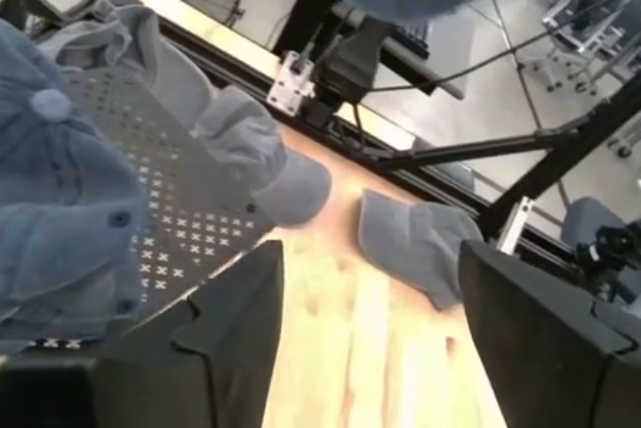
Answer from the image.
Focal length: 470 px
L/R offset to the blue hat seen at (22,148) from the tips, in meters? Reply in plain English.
In the left-right direction, the blue hat seen at (22,148) is displaced from the claw by 0.165m left.
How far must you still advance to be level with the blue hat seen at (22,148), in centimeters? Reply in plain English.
The gripper's remaining advance to be level with the blue hat seen at (22,148) is 12.7cm.
